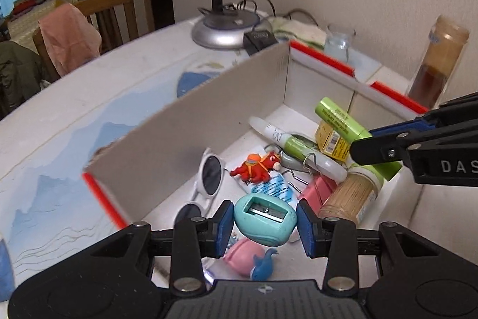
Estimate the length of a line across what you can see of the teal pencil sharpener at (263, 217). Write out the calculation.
Physical size ≈ 2.6 cm
Edge pixels: (252, 240), (274, 197)
Apparent size = √((274 − 252)² + (240 − 197)²) = 48 px
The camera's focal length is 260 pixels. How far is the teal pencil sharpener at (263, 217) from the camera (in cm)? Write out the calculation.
Depth = focal length × physical size / apparent size = 260 × 2.6 / 48 = 14.1 cm
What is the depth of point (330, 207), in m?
0.249
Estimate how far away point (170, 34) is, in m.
0.545
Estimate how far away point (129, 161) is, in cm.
21.0
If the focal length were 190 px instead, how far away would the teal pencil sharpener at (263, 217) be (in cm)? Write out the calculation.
Depth = focal length × physical size / apparent size = 190 × 2.6 / 48 = 10.3 cm
